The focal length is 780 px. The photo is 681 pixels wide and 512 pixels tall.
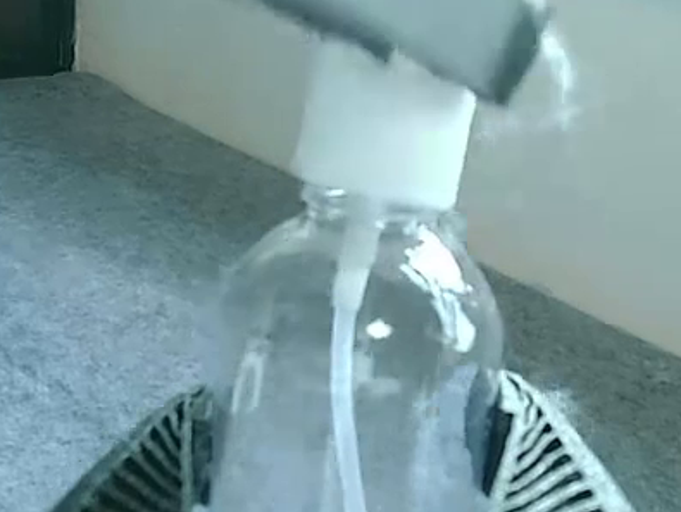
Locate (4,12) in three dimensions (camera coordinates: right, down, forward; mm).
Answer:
(-324, -235, 766)

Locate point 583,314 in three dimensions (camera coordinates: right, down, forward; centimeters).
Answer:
(16.8, 4.1, 53.0)

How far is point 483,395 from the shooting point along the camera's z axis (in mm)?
117

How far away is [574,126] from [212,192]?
0.921 feet

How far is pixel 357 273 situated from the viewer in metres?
0.111

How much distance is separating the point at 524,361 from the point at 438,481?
364mm

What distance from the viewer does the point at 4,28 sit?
2.534ft

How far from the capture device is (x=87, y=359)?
405mm

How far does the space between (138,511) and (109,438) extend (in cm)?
27.7

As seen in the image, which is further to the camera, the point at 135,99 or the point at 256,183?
the point at 135,99

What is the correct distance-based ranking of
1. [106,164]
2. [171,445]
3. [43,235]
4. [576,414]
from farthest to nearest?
1. [106,164]
2. [43,235]
3. [576,414]
4. [171,445]

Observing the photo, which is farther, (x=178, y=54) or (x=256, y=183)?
(x=178, y=54)

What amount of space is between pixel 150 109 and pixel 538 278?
1.388 feet

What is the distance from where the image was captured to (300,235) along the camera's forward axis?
11.5cm

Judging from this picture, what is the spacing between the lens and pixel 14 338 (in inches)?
16.19

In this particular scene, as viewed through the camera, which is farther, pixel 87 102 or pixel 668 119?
pixel 87 102

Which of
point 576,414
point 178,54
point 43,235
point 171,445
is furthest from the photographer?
point 178,54

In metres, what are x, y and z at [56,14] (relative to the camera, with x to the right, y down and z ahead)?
(-0.287, -0.244, 0.797)

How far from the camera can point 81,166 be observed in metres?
0.620

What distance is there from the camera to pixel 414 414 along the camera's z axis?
11.4 centimetres

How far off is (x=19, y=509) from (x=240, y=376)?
0.242 meters

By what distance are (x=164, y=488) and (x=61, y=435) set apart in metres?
0.277

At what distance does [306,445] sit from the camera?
0.375ft
